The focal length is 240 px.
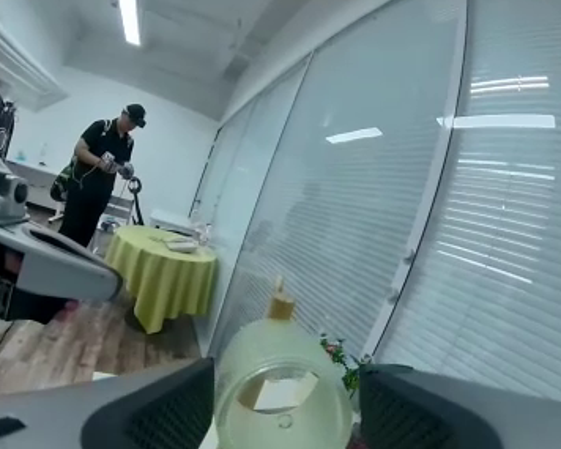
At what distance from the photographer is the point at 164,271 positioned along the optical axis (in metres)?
1.423

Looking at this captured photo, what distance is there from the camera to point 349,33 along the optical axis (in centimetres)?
112.8

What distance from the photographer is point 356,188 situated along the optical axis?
0.770 m

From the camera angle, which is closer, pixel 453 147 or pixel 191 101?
pixel 453 147

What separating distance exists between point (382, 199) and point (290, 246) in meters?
0.462

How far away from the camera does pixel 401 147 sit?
0.651 meters

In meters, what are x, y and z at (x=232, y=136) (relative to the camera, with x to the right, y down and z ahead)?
(-0.592, -1.095, 2.846)

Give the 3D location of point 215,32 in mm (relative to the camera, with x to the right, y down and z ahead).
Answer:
(-895, -2654, 2763)

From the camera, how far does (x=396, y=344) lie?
49.0 centimetres

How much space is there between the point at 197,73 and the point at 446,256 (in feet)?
15.368

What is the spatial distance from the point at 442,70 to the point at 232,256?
1468mm

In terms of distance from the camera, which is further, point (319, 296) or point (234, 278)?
point (234, 278)

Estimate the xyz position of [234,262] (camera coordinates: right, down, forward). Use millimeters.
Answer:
(-307, 247, 1533)

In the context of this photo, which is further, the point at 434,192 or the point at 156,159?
the point at 156,159

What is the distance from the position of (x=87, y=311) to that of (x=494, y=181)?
2420 mm

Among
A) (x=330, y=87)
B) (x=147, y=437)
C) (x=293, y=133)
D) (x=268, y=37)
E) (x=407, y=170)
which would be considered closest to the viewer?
(x=147, y=437)

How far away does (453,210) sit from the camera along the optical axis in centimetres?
47.8

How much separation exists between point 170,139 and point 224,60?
1.556 metres

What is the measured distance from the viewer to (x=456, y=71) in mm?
527

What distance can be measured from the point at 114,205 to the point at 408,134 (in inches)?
109.56

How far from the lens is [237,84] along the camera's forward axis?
3.787 m

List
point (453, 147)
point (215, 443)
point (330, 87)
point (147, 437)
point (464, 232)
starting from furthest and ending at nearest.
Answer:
1. point (330, 87)
2. point (453, 147)
3. point (464, 232)
4. point (215, 443)
5. point (147, 437)

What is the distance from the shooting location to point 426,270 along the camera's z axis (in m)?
0.492
